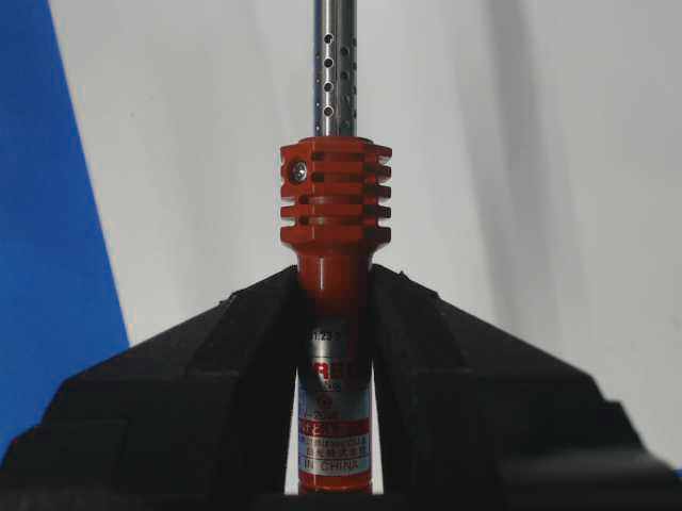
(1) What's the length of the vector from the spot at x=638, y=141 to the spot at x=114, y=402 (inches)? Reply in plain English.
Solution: Straight-line distance, the spot at x=638, y=141 to the spot at x=114, y=402: 8.1 inches.
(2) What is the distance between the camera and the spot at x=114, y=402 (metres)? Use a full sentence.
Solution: From the viewpoint of this photo, the spot at x=114, y=402 is 0.076 metres away.
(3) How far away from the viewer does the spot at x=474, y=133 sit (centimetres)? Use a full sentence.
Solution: The range from the camera to the spot at x=474, y=133 is 23.1 centimetres.
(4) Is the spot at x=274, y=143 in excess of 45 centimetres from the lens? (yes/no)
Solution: no
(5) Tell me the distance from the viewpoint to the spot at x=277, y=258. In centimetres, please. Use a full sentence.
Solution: From where the picture was taken, the spot at x=277, y=258 is about 23.8 centimetres away.
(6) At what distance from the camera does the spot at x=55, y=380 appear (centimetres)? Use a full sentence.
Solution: The distance between the lens and the spot at x=55, y=380 is 26.0 centimetres.
